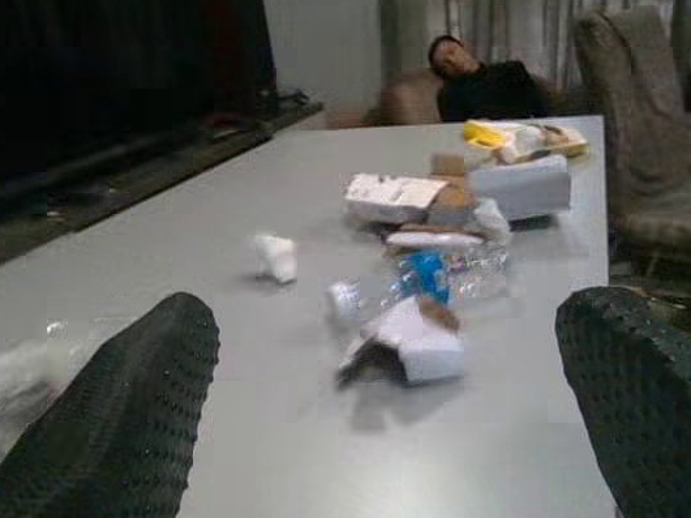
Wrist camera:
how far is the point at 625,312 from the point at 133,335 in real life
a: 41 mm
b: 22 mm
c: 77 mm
c
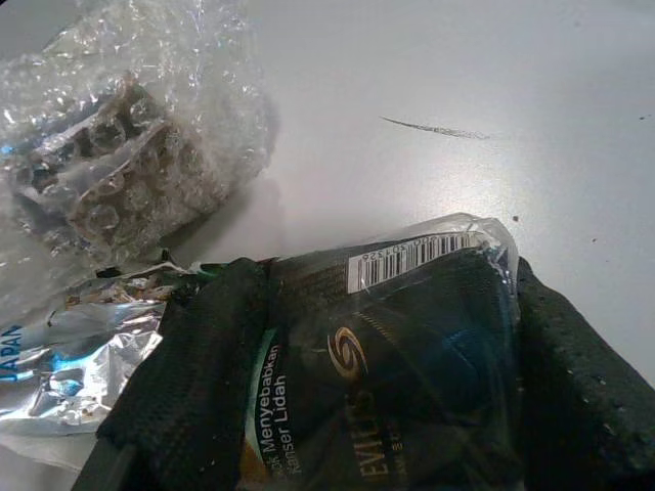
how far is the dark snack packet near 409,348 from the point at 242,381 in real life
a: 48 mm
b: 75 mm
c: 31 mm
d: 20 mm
c
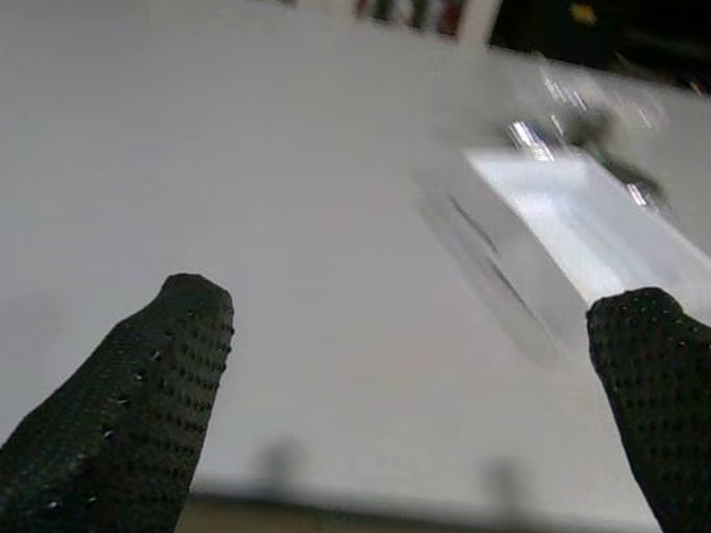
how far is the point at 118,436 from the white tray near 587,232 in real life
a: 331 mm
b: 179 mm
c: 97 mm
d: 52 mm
a
